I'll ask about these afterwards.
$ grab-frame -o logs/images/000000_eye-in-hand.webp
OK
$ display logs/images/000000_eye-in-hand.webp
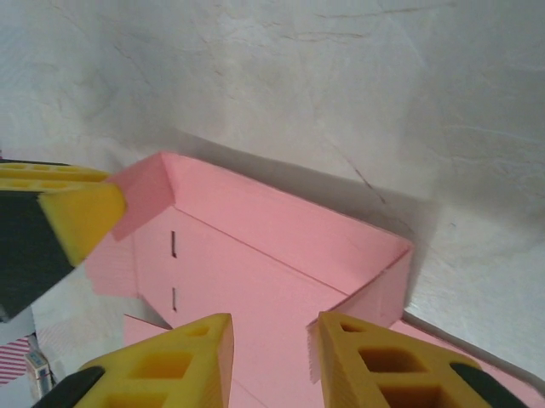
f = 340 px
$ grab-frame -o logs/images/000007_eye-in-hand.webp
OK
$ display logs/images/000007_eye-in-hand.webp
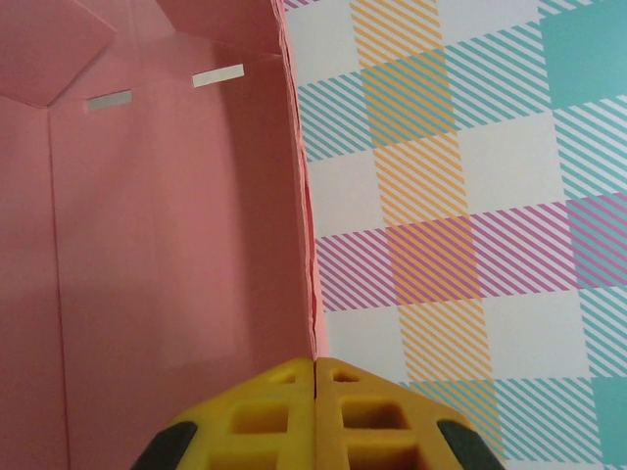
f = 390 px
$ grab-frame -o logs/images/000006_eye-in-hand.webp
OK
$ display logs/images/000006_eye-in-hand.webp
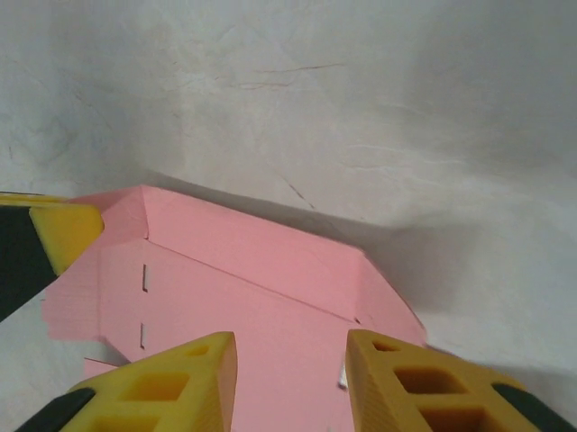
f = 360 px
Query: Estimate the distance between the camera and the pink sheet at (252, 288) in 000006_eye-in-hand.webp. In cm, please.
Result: 19.6 centimeters
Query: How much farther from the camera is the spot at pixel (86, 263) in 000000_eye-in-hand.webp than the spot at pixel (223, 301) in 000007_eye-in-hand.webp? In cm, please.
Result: 12.0 centimeters
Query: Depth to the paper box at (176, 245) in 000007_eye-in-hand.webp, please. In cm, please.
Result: 13.3 centimeters
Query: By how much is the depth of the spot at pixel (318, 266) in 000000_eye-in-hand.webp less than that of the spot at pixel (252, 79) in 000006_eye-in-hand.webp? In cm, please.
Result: 3.0 centimeters
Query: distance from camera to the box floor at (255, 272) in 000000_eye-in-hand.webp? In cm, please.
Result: 17.7 centimeters
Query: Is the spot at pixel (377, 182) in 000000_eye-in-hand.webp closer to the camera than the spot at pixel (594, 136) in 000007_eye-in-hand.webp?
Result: yes
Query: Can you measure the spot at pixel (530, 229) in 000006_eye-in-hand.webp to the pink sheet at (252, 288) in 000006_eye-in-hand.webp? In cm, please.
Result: 13.1 centimeters
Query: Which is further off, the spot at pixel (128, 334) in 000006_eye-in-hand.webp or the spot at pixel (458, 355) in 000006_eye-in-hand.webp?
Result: the spot at pixel (128, 334) in 000006_eye-in-hand.webp
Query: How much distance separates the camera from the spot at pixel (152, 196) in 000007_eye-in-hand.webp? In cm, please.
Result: 13.7 centimeters
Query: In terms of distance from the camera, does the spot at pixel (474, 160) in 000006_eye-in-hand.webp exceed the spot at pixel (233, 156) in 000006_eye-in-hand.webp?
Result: no
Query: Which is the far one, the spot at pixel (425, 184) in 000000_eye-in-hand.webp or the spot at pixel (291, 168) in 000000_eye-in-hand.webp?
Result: the spot at pixel (291, 168) in 000000_eye-in-hand.webp
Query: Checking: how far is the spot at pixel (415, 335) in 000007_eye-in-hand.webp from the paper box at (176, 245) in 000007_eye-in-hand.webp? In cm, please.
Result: 34.6 centimeters
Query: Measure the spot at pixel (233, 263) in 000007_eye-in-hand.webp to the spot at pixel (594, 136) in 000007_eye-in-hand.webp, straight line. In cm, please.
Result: 38.2 centimeters
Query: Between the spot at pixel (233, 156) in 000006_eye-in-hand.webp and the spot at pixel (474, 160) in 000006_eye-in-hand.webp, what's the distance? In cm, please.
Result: 11.6 centimeters
